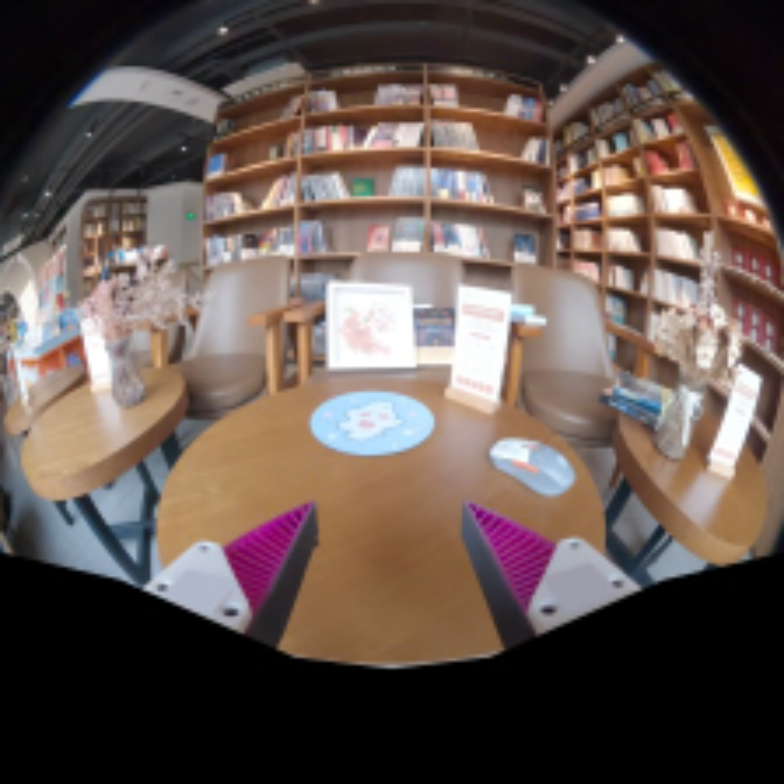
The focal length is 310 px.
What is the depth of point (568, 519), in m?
0.295
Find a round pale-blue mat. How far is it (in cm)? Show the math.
Pixel: (372, 421)
Opposite edges: (309, 423), (432, 423)
Size in the image = 432 − 309 = 123 px
Real size ≈ 20.0 cm
Distance = focal length × real size ÷ size in the image = 310 × 20.0 ÷ 123 = 50.4 cm
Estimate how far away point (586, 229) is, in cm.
266.7
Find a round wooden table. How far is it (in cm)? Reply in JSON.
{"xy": [386, 491], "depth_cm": 35.1}
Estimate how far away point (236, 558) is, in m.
0.090
